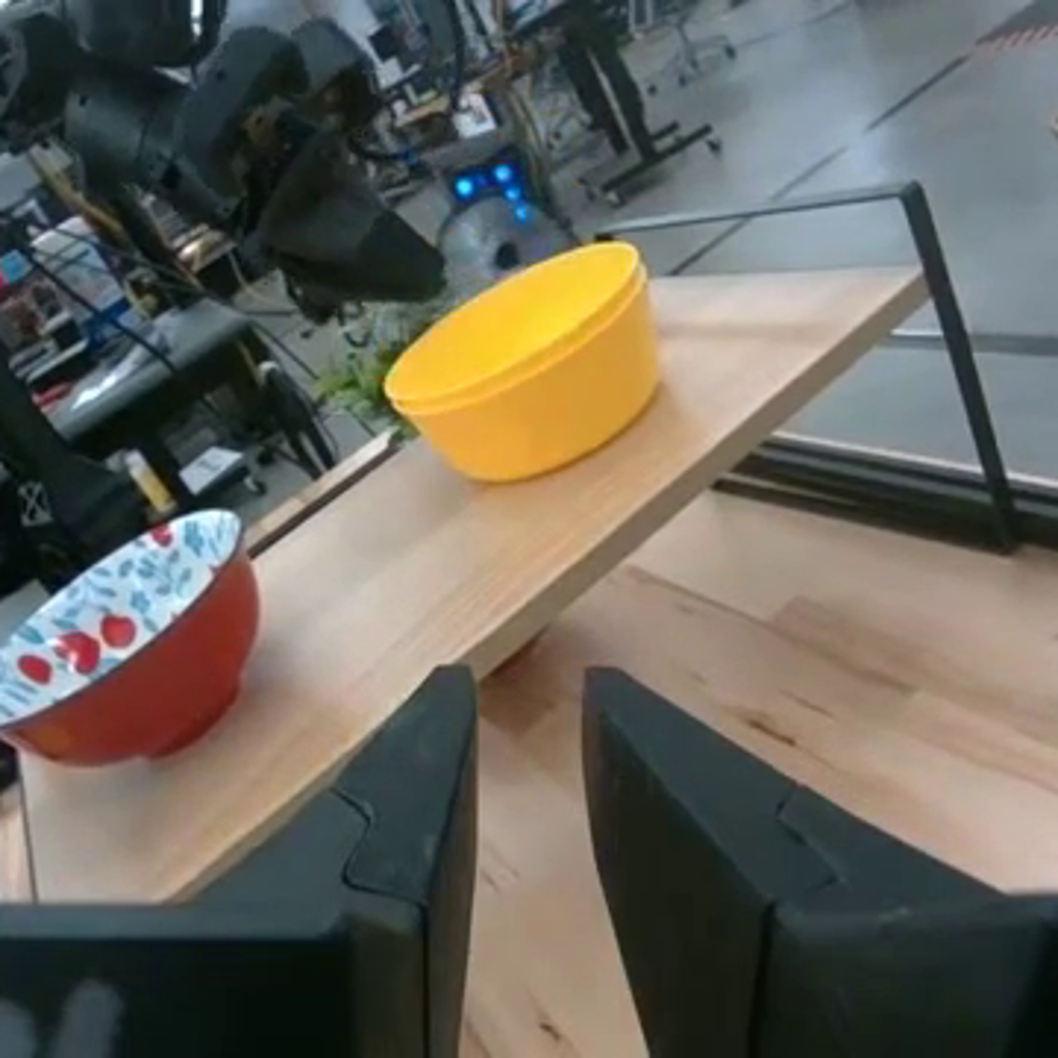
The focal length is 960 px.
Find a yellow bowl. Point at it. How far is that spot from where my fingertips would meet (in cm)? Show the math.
Where the fingertips would meet: at (527, 697), depth ≈ 10.9 cm
Yellow bowl: at (521, 383), depth ≈ 35.8 cm
Ahead = object depth − fingertip depth = 35.8 − 10.9 = 24.9 cm
Right of the fingertips ≈ 2.2 cm
Down from the fingertips ≈ -7.5 cm
Distance = √(ahead² + right² + down²) = √(24.9² + 2.2² + (-7.5)²) = 26.1 cm
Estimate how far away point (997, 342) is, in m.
2.186
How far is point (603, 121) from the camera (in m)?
4.437
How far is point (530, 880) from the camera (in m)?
0.422
